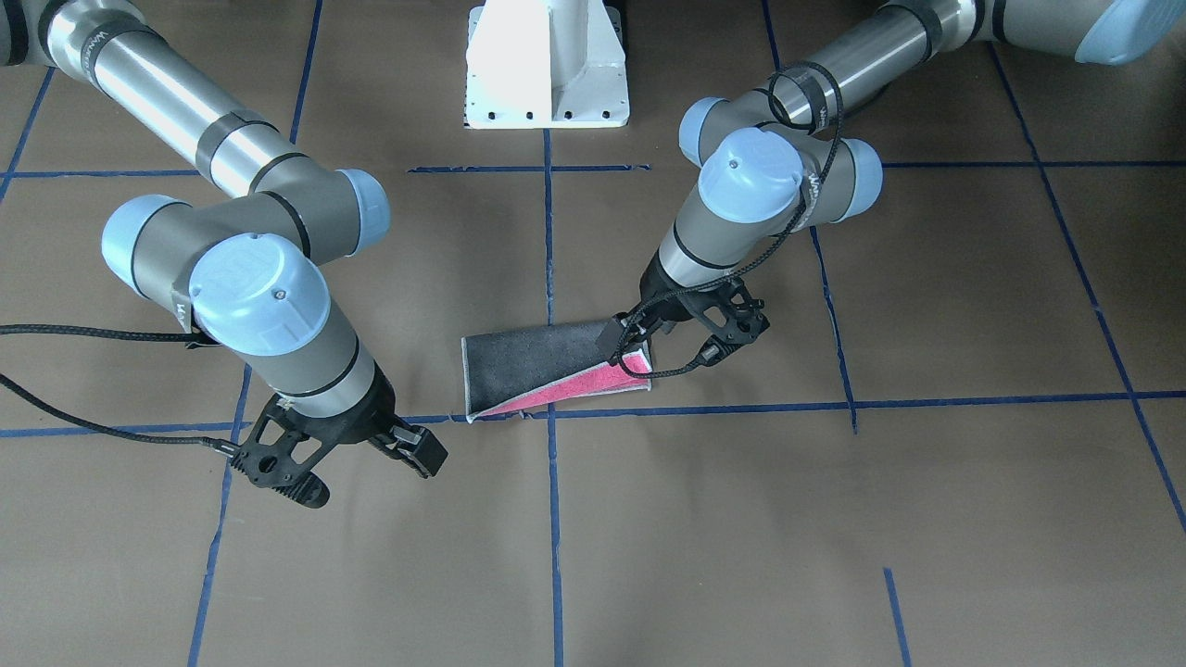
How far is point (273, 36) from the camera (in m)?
1.08
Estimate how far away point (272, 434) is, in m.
0.81
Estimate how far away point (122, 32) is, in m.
0.60
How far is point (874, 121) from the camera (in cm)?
106.4
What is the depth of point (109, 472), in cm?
78.0
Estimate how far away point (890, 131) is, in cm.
106.1
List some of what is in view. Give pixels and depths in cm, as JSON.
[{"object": "white pedestal column", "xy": [531, 63], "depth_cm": 100.5}]
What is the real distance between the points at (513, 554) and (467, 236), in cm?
45.2
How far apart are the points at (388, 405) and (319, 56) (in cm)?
77.8
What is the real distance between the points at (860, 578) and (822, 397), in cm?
22.9
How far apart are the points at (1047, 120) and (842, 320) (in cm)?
55.5
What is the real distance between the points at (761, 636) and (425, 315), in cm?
58.7
